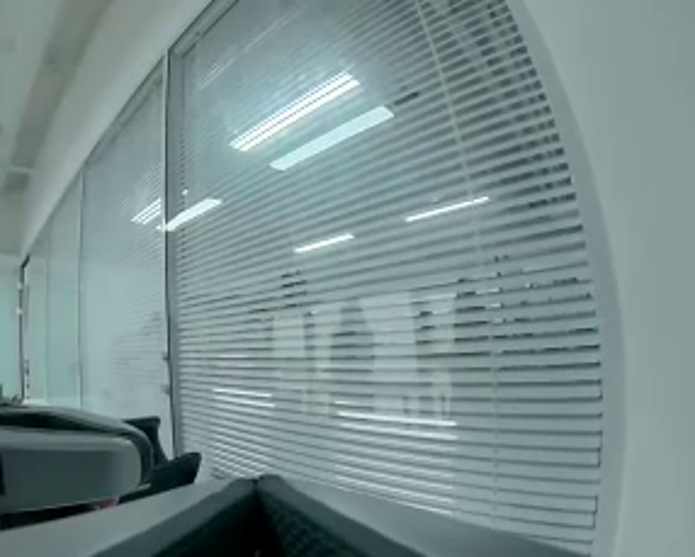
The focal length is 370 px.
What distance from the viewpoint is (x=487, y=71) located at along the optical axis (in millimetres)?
599

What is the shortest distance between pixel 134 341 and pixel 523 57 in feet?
4.714

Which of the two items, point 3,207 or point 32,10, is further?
point 3,207

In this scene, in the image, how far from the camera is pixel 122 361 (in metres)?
1.305

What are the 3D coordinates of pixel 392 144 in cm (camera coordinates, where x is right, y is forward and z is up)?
(9.1, 69.7, 25.4)

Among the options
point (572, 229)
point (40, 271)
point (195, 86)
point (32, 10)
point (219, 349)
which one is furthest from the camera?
point (40, 271)

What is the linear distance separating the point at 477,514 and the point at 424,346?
291 millimetres

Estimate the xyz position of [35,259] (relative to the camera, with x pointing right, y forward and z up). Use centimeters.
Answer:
(-309.4, 283.9, 23.4)

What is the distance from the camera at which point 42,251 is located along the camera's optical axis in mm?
2587

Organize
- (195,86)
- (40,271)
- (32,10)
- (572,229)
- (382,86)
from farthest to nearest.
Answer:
(40,271), (32,10), (195,86), (382,86), (572,229)

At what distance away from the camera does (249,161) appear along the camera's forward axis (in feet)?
3.048

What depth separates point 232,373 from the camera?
904 millimetres

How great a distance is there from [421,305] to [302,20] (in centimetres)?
78.1

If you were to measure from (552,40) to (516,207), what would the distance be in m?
0.266

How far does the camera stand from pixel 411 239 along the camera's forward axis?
66.2cm

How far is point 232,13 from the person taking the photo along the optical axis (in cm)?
105.3

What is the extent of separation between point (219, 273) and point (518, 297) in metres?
0.734

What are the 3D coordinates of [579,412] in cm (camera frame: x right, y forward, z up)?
(33.7, 48.8, -18.2)

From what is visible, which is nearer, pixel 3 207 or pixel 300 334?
pixel 300 334

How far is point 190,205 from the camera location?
3.561ft

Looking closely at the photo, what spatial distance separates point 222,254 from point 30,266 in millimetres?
3671

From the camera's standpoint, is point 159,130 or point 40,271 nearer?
point 159,130

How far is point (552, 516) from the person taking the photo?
0.477m
